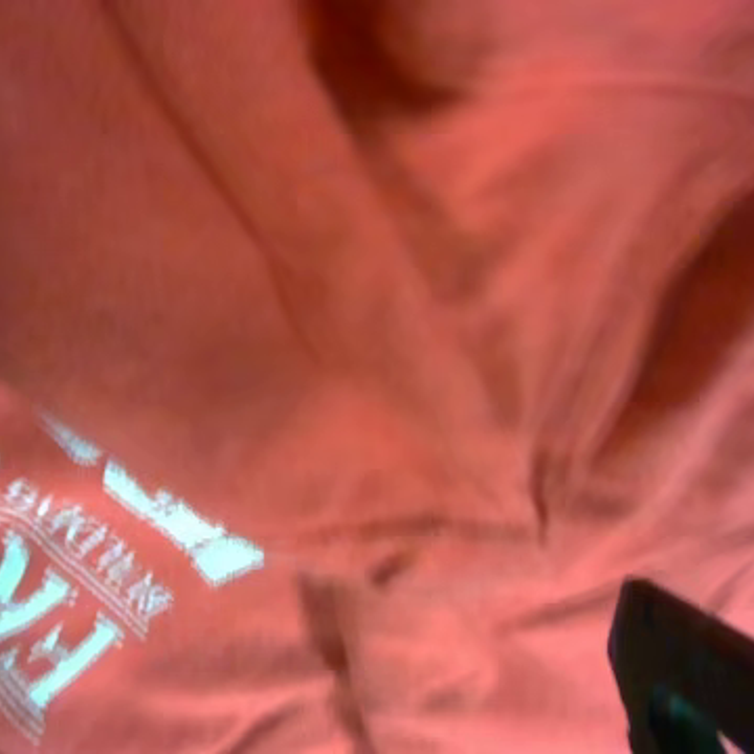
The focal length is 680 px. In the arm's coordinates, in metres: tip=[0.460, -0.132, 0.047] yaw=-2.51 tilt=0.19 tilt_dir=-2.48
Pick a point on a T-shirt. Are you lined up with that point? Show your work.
T-shirt: at (277, 331)
Going straight down, the gripper lands at: (246, 423)
Offset right in the picture ≈ 0.007 m
Offset up in the picture ≈ 0.021 m
Picture right, in the arm's axes = (cos(yaw), sin(yaw)) = (cos(-2.51), sin(-2.51)) = (-0.807, -0.590)
Picture up, in the arm's axes = (-sin(yaw), cos(yaw)) = (0.590, -0.807)
Move = offset right × picture right + offset up × picture up = 0.007 × (-0.807, -0.590) + 0.021 × (0.590, -0.807) = (0.007, -0.021) m
New position = tip + move = (0.460, -0.132) + (0.007, -0.021) = (0.467, -0.153) m
Length of the move = √(0.007² + (-0.021)²) = 0.022 m
Lined up (within 0.02 m)? 0.022 ≥ 0.02, so no
